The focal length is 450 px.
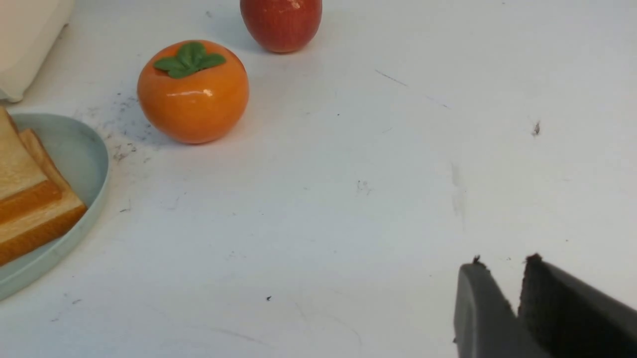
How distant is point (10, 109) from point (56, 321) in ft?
0.83

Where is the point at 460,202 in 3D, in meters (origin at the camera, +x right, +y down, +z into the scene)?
(0.088, 0.011, 0.303)

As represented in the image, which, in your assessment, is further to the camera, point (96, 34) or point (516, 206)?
point (96, 34)

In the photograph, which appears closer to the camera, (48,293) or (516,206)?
(48,293)

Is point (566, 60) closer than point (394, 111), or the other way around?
point (394, 111)

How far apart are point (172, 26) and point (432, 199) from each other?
1.253 ft

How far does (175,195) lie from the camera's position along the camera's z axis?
316 mm

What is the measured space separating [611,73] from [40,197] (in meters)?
0.47

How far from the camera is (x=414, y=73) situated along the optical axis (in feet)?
1.41

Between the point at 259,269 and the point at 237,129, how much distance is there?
14.6 centimetres

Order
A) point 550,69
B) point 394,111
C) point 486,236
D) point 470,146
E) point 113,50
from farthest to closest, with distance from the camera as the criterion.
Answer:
point 113,50 > point 550,69 > point 394,111 > point 470,146 > point 486,236

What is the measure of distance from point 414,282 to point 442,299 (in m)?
0.02

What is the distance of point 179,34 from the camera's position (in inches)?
19.97

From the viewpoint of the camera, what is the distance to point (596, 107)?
380 mm

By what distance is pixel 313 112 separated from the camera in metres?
0.39

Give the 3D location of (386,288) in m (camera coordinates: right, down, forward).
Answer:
(0.033, 0.057, 0.255)

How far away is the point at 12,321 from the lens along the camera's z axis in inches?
9.72

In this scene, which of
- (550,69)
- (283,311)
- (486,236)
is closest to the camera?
(283,311)

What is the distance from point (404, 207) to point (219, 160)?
14.4 cm

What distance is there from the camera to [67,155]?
1.122 feet

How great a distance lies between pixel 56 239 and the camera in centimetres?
28.5

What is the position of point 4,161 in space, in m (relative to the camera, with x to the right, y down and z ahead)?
(-0.210, -0.016, 0.293)

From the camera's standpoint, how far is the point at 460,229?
28.5 centimetres
